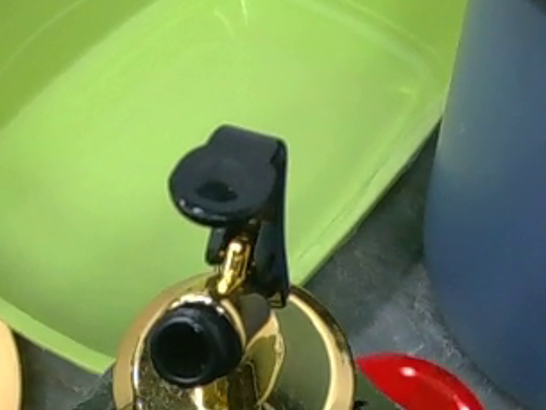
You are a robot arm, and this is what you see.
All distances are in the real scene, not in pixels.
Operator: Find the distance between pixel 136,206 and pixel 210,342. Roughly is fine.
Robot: 36 centimetres
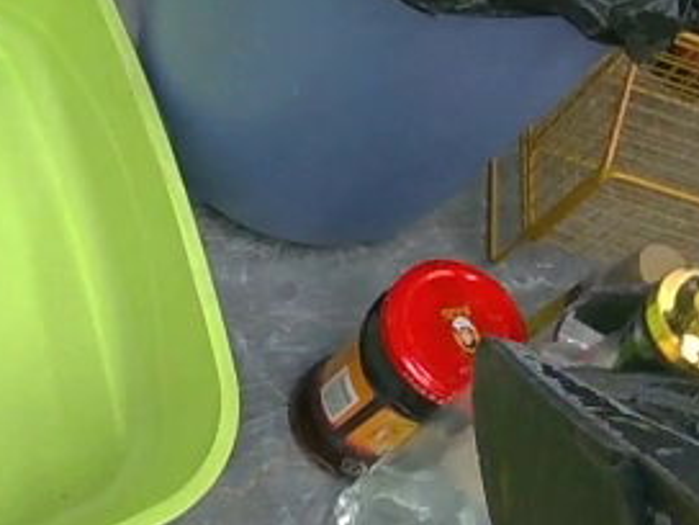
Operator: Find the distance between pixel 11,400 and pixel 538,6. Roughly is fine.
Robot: 30 centimetres
